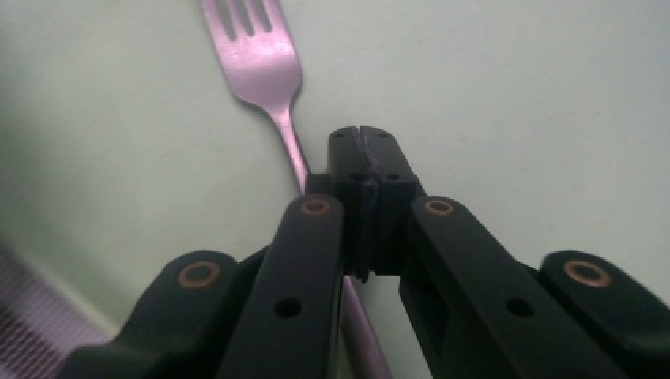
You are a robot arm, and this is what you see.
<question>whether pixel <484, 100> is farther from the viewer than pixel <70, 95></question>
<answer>yep</answer>
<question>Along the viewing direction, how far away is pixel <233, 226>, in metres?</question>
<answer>0.106 meters</answer>
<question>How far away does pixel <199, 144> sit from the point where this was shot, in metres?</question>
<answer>0.106 meters</answer>
